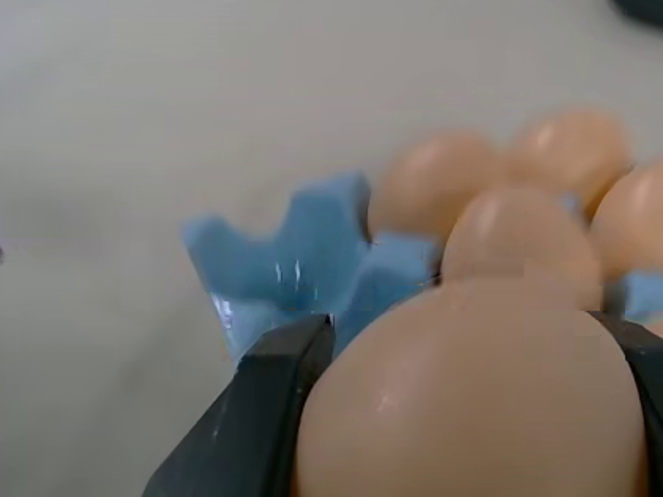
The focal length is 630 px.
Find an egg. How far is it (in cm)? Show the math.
Position in the image: (471, 491)
Edges: (294, 470), (646, 470)
Span in the image = 646 - 294 = 352 px
Real span ≈ 3.6 cm
Distance = focal length * real span / span in the image = 630 * 3.6 / 352 = 6.4 cm
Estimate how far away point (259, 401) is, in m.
0.069
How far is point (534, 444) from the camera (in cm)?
6.1
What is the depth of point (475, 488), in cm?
5.9
